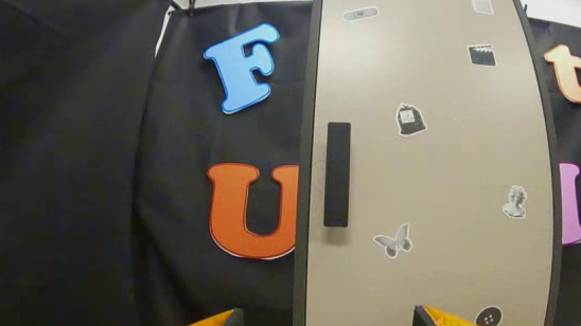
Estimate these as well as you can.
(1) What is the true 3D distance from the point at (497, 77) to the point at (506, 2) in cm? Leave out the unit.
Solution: 21.3
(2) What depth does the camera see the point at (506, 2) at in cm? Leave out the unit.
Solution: 47.6
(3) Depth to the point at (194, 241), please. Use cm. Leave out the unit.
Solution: 90.6
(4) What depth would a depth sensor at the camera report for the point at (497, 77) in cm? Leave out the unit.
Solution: 44.0
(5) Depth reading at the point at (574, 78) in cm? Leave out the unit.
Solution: 77.2
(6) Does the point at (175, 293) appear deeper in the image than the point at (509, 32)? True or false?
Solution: True.
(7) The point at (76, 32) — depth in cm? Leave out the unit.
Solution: 77.3
